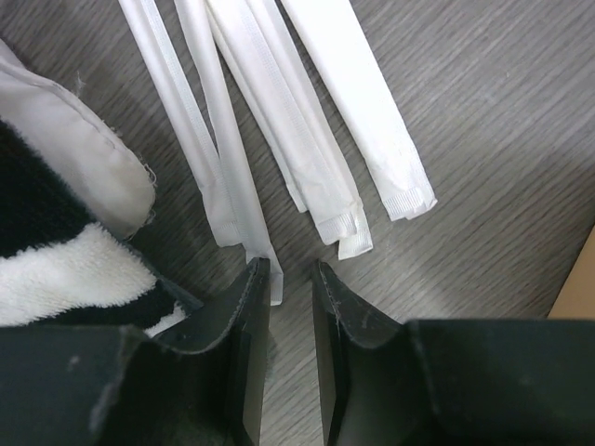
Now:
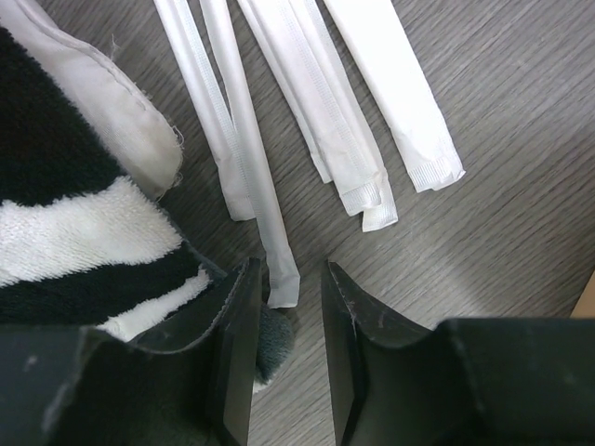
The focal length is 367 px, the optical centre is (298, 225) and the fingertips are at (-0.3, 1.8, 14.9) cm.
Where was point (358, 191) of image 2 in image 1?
[333, 221]
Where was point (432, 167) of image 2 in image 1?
[406, 197]
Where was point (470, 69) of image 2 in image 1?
[441, 101]
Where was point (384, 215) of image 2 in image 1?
[359, 242]
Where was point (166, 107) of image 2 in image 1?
[136, 135]
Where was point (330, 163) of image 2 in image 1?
[305, 194]
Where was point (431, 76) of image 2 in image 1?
[404, 108]
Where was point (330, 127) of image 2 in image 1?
[305, 159]
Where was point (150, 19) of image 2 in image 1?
[117, 43]
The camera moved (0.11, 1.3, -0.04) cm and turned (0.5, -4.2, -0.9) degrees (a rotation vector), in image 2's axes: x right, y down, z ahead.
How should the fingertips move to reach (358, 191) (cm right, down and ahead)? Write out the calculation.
Match in image 1: (333, 221)
Lens distortion: small
Without the rotation = (333, 221) rotated by (-0.5, 4.2, 0.9) degrees = (360, 225)
Shift in y = 225 - 191 = 34 px
Pixels from centre = 225 - 225 = 0 px
Depth = (focal length · move down - pixels from centre · move ahead) / shift = (367 · 1.3 - 0 · (-0.04)) / 34 = (477.1 - 0) / 34 = 477.1 / 34 = 14.0 cm
Right of the camera = (x - centre x) · depth / focal length = (358 - 298) · 14.0 / 367 = 2.3 cm
Down from the camera = (y - centre y) · depth / focal length = (191 - 225) · 14.0 / 367 = -1.3 cm
From the fingertips = (right, down, depth) - fingertips = (2.3, -1.3, 14.0) - (-0.3, 1.8, 14.9) = (2.6, -3.1, -0.9) cm
Between the fingers? no
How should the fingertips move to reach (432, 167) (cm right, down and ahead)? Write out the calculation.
Match in image 1: (406, 197)
Lens distortion: small
Without the rotation = (406, 197) rotated by (-0.5, 4.2, 0.9) degrees = (436, 202)
Shift in y = 202 - 167 = 35 px
Pixels from centre = 202 - 225 = -23 px
Depth = (focal length · move down - pixels from centre · move ahead) / shift = (367 · 1.3 - (-23) · (-0.04)) / 35 = (477.1 - 0.92) / 35 = 476.18 / 35 = 13.6 cm
Right of the camera = (x - centre x) · depth / focal length = (432 - 298) · 13.6 / 367 = 5.0 cm
Down from the camera = (y - centre y) · depth / focal length = (167 - 225) · 13.6 / 367 = -2.1 cm
From the fingertips = (right, down, depth) - fingertips = (5.0, -2.1, 13.6) - (-0.3, 1.8, 14.9) = (5.3, -3.9, -1.3) cm
Between the fingers? no
